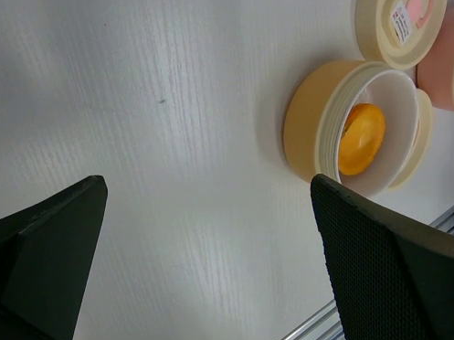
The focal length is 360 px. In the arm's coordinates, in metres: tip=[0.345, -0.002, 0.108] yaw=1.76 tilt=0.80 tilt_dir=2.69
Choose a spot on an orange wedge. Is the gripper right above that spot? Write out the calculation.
Orange wedge: pixel (364, 132)
Where the gripper would land: (128, 136)
Offset right in the picture ≈ 0.193 m
Offset up in the picture ≈ -0.017 m
Picture right, in the arm's axes = (cos(yaw), sin(yaw)) = (cos(1.76), sin(1.76)) = (-0.188, 0.982)
Picture up, in the arm's axes = (-sin(yaw), cos(yaw)) = (-0.982, -0.188)
Move = offset right × picture right + offset up × picture up = 0.193 × (-0.188, 0.982) + (-0.017) × (-0.982, -0.188) = (-0.020, 0.193) m
Target = tip + move = (0.345, -0.002) + (-0.020, 0.193) = (0.325, 0.191) m
Length of the move = √((-0.020)² + 0.193²) = 0.194 m
Lined up (within 0.02 m)? 0.194 ≥ 0.02, so no
